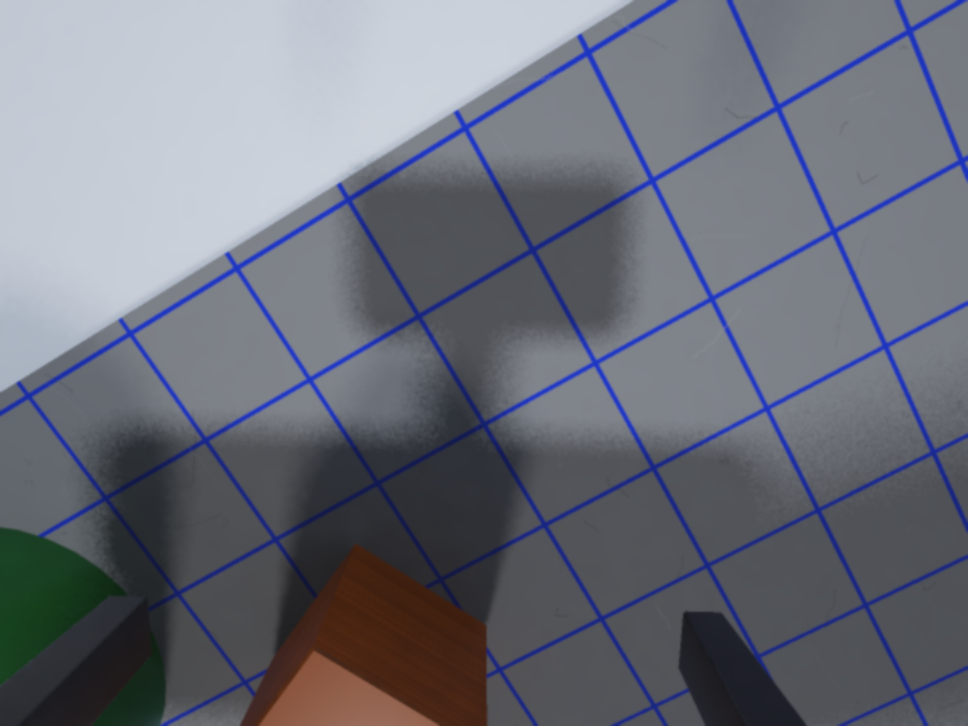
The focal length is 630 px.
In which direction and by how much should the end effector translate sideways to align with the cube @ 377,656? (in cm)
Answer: It's 1.3 cm left.
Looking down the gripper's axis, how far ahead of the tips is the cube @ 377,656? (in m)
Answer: Around 0.034 m forward.
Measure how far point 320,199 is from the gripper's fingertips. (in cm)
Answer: 10.2 cm, roughly.
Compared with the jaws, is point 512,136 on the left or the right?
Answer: The answer is right.
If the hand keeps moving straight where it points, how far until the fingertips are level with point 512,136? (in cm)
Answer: Looks like 6.4 cm.
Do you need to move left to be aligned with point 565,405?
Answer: No
